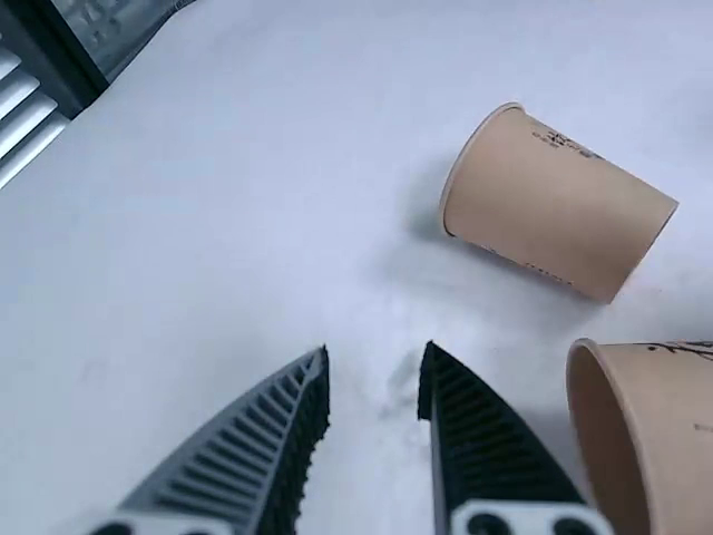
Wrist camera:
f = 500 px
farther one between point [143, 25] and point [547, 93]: Point [143, 25]
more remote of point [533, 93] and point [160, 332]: Point [533, 93]
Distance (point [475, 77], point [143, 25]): 31.6cm
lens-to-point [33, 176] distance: 37.4cm
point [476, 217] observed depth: 22.2cm
